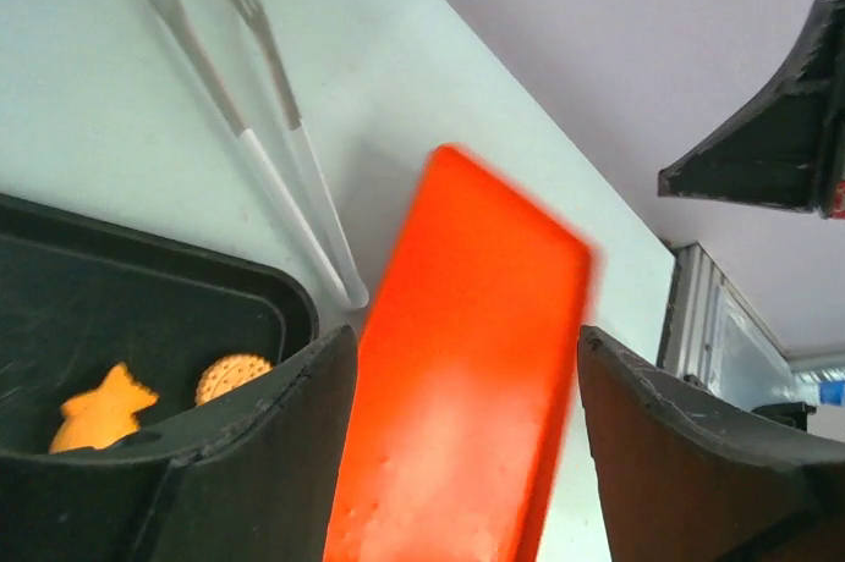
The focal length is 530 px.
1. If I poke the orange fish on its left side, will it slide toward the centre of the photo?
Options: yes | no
yes
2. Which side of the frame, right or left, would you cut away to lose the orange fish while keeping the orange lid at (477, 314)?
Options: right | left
left
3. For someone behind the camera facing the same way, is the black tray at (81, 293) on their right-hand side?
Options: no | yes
no
